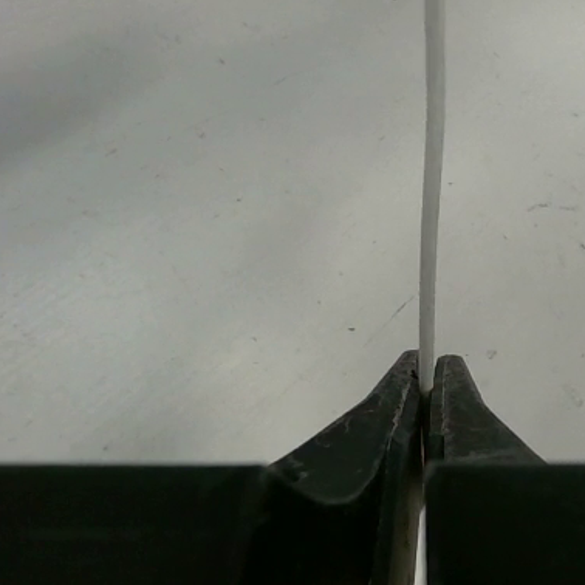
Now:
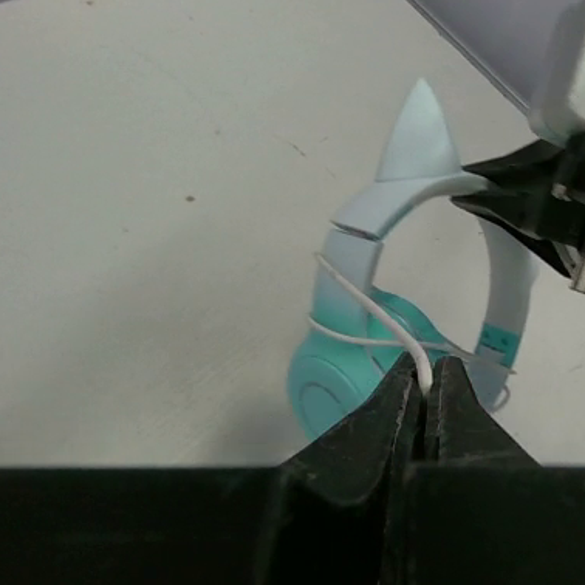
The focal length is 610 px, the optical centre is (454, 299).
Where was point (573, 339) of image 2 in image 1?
[538, 166]
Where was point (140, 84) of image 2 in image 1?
out of view
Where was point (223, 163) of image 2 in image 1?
out of view
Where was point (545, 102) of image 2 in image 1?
moved
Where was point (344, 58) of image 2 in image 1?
out of view
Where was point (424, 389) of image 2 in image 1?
on the gripper
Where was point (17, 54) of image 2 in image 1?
out of view
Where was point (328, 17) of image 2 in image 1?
out of view
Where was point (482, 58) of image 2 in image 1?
out of view
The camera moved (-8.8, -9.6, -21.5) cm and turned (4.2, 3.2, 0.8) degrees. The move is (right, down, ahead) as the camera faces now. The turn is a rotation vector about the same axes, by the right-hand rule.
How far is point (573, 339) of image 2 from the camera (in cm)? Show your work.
In image 1: (538, 166)
Lens distortion: small
With the camera's turn undone = (538, 166) rotated by (-4.2, -3.2, -0.8) degrees = (501, 212)
Shift in y = 212 - 339 = -127 px
Pixels from centre = 212 - 299 = -87 px
Depth = (focal length * move down - pixels from centre * move ahead) / shift = (610 * (-9.6) - (-87) * (-21.5)) / (-127) = (-5856 - 1870.5) / (-127) = -7726.5 / (-127) = 60.8 cm
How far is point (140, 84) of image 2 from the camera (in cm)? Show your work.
In image 1: out of view, so can't triangulate
Depth by eye ≈ 50.5 cm
